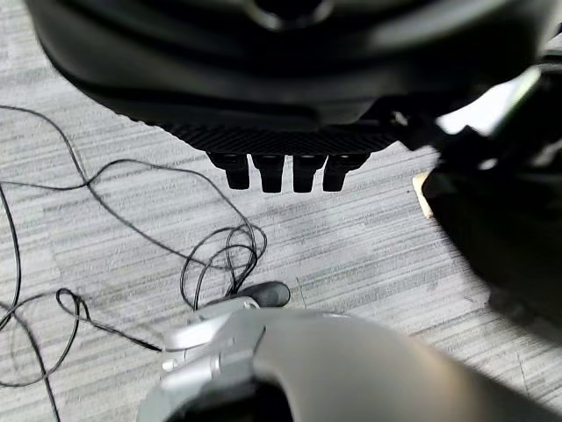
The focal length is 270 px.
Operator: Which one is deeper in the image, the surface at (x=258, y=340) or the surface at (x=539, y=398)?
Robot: the surface at (x=539, y=398)
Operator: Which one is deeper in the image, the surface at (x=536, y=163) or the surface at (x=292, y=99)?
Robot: the surface at (x=536, y=163)
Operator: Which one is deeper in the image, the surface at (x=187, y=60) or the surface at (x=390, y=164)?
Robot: the surface at (x=390, y=164)
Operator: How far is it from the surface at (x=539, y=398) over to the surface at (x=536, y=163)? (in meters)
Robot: 0.918 m
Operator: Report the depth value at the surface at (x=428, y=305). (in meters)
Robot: 0.649 m
